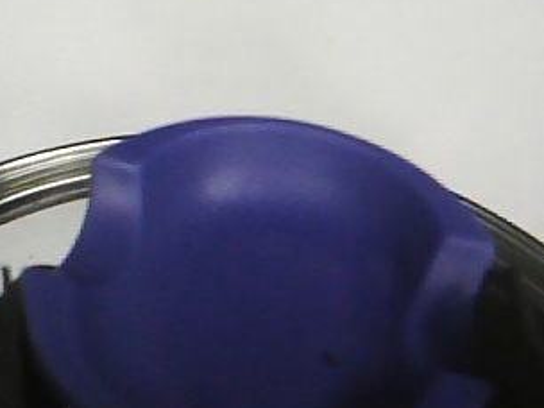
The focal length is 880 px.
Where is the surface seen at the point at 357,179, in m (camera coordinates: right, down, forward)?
(0.013, -0.004, 0.131)

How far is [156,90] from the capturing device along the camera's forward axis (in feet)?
1.307

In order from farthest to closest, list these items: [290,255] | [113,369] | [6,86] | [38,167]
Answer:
[6,86] → [38,167] → [290,255] → [113,369]

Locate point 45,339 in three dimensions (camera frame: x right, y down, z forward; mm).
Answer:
(-25, 14, 99)

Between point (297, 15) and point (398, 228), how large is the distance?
0.928ft

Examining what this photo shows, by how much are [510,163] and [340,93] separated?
11.6 centimetres

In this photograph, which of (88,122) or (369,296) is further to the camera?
(88,122)

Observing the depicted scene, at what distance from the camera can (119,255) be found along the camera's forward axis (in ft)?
0.378

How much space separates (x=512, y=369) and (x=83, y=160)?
11.3 cm

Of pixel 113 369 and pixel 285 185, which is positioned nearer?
pixel 113 369

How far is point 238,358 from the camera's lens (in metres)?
0.115

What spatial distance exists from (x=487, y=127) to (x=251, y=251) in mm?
359

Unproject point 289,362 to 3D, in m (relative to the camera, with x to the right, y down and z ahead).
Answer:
(0.002, 0.020, 0.116)

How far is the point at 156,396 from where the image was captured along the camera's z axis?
4.24 inches

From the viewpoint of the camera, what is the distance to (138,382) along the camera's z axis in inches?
4.21

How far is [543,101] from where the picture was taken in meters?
0.462

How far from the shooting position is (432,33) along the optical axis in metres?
0.419

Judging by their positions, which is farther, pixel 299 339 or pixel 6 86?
pixel 6 86

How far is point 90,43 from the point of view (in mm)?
376

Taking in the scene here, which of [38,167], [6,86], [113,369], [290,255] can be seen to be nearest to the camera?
[113,369]

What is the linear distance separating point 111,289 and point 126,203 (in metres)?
0.013

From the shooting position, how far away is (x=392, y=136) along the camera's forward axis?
1.477 ft
